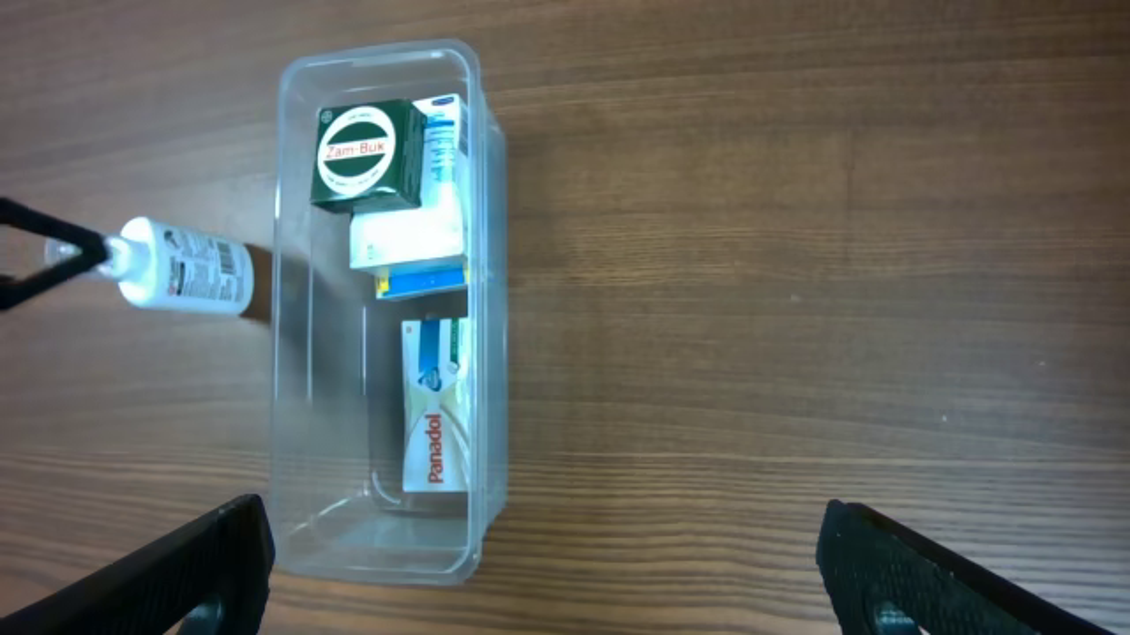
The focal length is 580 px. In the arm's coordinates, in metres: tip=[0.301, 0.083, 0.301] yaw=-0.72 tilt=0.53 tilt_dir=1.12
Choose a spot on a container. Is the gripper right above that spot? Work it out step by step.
Container: pixel (362, 531)
Spot straight below the gripper: (630, 401)
Offset right in the image ≈ -0.179 m
Offset up in the image ≈ -0.088 m
Image right, in the arm's axes = (cos(yaw), sin(yaw)) = (cos(-0.72), sin(-0.72)) = (0.752, -0.659)
Image up, in the arm's axes = (-sin(yaw), cos(yaw)) = (0.659, 0.752)
Move = offset right × image right + offset up × image up = -0.179 × (0.752, -0.659) + (-0.088) × (0.659, 0.752) = (-0.193, 0.052) m
Target = tip + move = (0.301, 0.083) + (-0.193, 0.052) = (0.108, 0.135) m
Length of the move = √((-0.193)² + 0.052²) = 0.200 m
Lined up (within 0.02 m)? 0.200 ≥ 0.02, so no
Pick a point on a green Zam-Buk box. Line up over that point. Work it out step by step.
Green Zam-Buk box: pixel (371, 133)
Spot straight below the gripper: (630, 401)
Offset right in the image ≈ -0.149 m
Offset up in the image ≈ 0.164 m
Image right, in the arm's axes = (cos(yaw), sin(yaw)) = (cos(-0.72), sin(-0.72)) = (0.752, -0.659)
Image up, in the arm's axes = (-sin(yaw), cos(yaw)) = (0.659, 0.752)
Move = offset right × image right + offset up × image up = -0.149 × (0.752, -0.659) + 0.164 × (0.659, 0.752) = (-0.004, 0.222) m
Target = tip + move = (0.301, 0.083) + (-0.004, 0.222) = (0.297, 0.305) m
Length of the move = √((-0.004)² + 0.222²) = 0.222 m
Lined up before the move (within 0.02 m)? 0.222 ≥ 0.02, so no
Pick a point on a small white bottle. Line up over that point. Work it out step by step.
Small white bottle: pixel (179, 267)
Spot straight below the gripper: (630, 401)
Offset right in the image ≈ -0.302 m
Offset up in the image ≈ 0.091 m
Image right, in the arm's axes = (cos(yaw), sin(yaw)) = (cos(-0.72), sin(-0.72)) = (0.752, -0.659)
Image up, in the arm's axes = (-sin(yaw), cos(yaw)) = (0.659, 0.752)
Move = offset right × image right + offset up × image up = -0.302 × (0.752, -0.659) + 0.091 × (0.659, 0.752) = (-0.167, 0.267) m
Target = tip + move = (0.301, 0.083) + (-0.167, 0.267) = (0.134, 0.350) m
Length of the move = √((-0.167)² + 0.267²) = 0.315 m
Lined up before the move (within 0.02 m)? 0.315 ≥ 0.02, so no
